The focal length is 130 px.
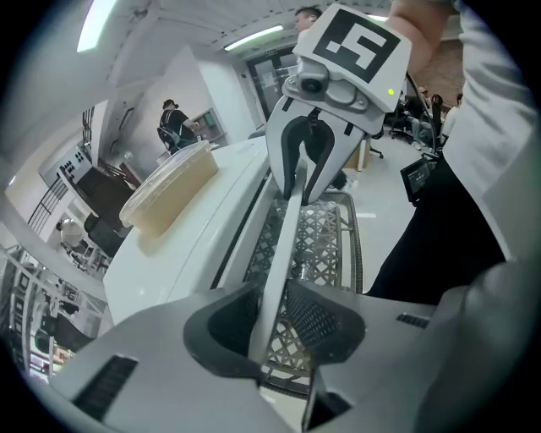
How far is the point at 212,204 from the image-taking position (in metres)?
0.14

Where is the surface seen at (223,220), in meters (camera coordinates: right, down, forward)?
(-0.050, 0.000, 0.128)

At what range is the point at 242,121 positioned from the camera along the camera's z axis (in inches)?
111.21

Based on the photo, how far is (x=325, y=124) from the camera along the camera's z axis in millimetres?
103

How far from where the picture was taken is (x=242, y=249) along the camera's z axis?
0.420ft

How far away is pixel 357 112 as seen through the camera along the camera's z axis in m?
0.08

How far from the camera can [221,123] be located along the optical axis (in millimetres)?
2211

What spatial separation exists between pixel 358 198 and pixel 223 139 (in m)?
2.83

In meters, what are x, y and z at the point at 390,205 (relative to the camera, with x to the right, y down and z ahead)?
(1.203, -0.155, 1.031)

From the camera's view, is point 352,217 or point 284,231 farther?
point 352,217

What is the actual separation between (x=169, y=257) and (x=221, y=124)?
3.09 meters

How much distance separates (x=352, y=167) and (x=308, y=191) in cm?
185.4

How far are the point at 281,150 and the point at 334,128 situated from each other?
0.189 feet

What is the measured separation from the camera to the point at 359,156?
1.34 meters

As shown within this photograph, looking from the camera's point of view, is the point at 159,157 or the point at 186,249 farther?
the point at 159,157

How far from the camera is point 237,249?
0.12 meters

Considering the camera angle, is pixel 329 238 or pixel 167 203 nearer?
pixel 167 203

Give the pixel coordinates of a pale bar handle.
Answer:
(283,245)
